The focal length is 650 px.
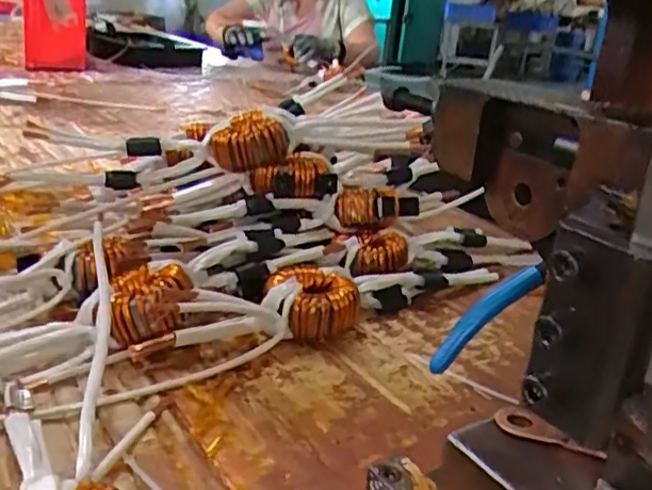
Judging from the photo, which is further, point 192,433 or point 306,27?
point 306,27

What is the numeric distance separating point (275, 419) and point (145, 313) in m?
0.128

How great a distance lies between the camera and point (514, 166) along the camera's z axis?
26.0 centimetres

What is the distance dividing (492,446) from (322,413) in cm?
22.2

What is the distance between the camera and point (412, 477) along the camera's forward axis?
0.932 feet

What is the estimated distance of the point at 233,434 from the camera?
42.9 cm

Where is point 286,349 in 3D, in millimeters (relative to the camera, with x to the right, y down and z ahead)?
(-33, 86, 533)

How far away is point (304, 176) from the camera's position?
0.650 m

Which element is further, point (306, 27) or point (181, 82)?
point (306, 27)

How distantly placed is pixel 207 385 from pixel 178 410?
0.030 metres

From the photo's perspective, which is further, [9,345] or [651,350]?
[9,345]

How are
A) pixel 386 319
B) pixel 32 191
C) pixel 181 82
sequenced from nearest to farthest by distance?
pixel 386 319 → pixel 32 191 → pixel 181 82

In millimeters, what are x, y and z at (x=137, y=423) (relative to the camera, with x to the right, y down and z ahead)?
(-122, 116, 422)

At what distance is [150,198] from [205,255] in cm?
12.6

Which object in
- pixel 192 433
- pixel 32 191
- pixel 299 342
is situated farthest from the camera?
pixel 32 191

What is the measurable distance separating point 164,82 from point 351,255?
119.2cm

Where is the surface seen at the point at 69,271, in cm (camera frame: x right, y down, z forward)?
(-21.5, 2.2, 54.5)

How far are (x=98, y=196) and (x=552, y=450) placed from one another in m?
0.530

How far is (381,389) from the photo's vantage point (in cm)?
49.1

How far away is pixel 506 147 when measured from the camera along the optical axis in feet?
0.850

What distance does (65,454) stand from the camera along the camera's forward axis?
397 mm

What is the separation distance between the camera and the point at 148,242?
56.3cm

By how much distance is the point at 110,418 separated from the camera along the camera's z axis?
1.435ft
